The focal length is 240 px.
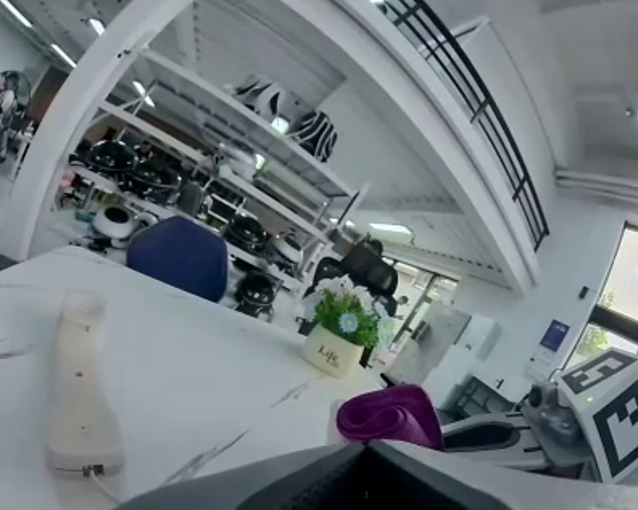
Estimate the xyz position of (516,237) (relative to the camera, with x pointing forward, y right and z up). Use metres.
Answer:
(2.531, 2.448, 0.357)

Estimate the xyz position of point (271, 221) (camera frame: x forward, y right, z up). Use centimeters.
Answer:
(519.8, -97.7, 70.6)

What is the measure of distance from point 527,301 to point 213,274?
13.620 ft

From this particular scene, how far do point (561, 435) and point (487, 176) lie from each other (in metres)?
2.73

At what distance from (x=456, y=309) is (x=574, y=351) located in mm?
1993

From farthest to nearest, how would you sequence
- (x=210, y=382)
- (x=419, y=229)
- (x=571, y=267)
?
(x=419, y=229) → (x=571, y=267) → (x=210, y=382)

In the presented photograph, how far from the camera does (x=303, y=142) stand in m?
1.78

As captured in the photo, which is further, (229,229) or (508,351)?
(508,351)

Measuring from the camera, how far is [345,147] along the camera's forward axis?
11.175 feet

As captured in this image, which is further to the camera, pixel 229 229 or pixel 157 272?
pixel 229 229

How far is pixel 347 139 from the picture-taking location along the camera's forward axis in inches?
125.64

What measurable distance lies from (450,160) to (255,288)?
2.04 meters

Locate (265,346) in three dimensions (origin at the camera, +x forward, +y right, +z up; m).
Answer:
(0.432, -0.105, -0.166)

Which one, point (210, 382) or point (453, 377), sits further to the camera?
point (453, 377)

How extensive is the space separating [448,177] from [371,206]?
2.29m

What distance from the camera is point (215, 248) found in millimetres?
1079

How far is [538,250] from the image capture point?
316.6 cm

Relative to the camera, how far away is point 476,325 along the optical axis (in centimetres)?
315.9

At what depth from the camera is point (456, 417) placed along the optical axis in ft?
8.77

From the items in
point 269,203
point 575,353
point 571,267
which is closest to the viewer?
point 269,203

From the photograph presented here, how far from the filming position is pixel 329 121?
1865 mm

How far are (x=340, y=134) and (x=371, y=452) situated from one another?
138.16 inches

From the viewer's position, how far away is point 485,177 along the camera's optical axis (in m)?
2.17
